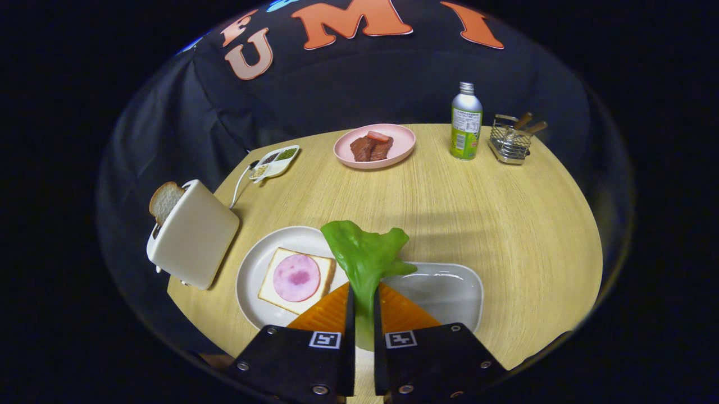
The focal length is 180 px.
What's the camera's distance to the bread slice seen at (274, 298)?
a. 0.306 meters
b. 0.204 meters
b.
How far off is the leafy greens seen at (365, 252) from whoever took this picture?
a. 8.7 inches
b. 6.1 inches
b.
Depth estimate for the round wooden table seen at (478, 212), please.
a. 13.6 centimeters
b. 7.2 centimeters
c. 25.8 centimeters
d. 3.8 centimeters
c.
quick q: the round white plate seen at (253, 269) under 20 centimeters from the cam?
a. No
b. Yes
a.
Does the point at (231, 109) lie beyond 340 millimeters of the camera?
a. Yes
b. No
a.
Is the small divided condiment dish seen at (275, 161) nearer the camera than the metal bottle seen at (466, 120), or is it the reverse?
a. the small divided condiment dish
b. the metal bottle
b.
